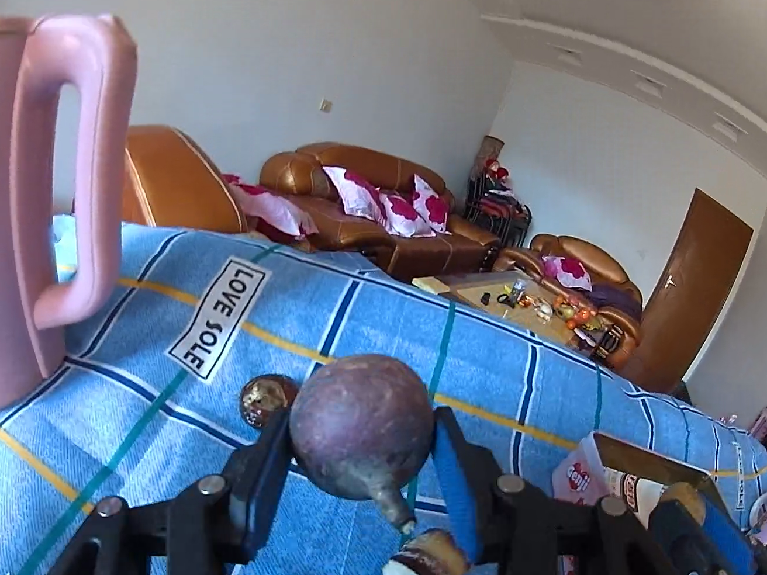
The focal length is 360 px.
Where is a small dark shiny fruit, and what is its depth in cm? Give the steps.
Position in the image: (267, 399)
Opposite edges: (241, 415), (290, 377)
Size in pixels = √((290 - 241)² + (415 - 377)²) = 62 px
Physical size ≈ 3.6 cm
Distance = focal length · physical size / size in pixels = 360 · 3.6 / 62 = 20.9 cm
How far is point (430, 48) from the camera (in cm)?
252.4
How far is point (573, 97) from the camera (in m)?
3.097
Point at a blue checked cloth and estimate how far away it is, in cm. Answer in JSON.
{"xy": [314, 300], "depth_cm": 25.5}
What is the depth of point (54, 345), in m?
0.167
